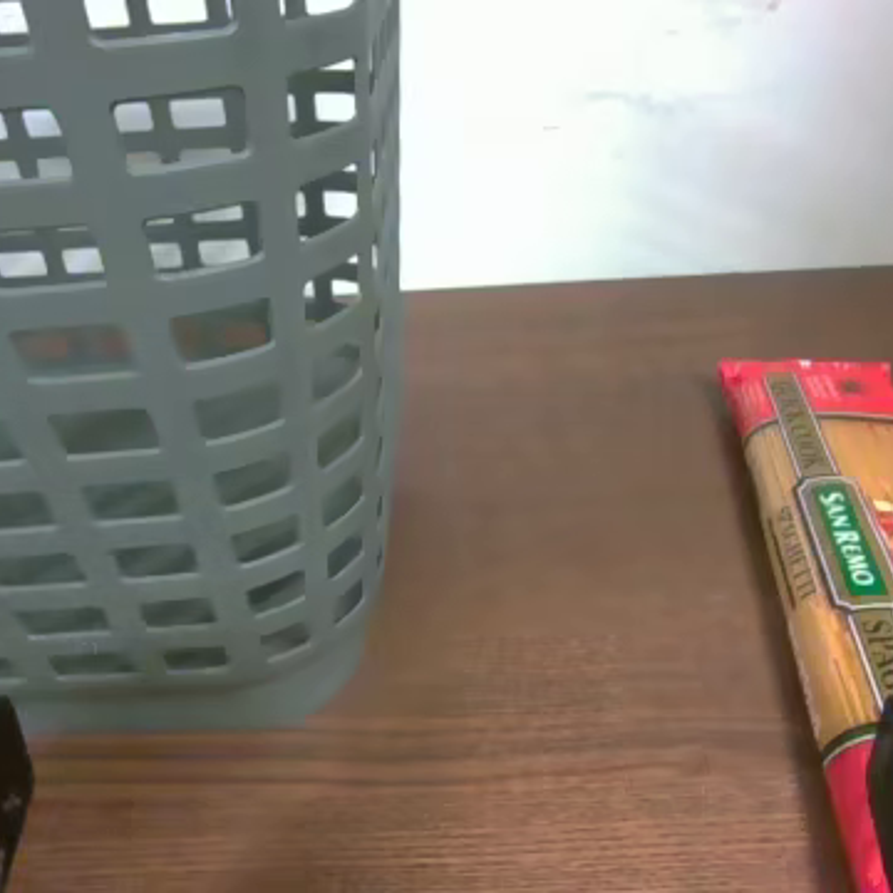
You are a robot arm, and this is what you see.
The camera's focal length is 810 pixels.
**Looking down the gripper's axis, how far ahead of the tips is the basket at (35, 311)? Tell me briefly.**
96 mm more.

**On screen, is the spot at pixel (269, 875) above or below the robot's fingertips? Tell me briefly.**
In the 2D image, the spot at pixel (269, 875) is below the robot's fingertips.

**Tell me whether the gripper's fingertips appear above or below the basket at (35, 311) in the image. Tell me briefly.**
In the image, the gripper's fingertips are below the basket at (35, 311).

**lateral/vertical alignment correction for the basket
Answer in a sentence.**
91 mm left and 25 mm up should do it.

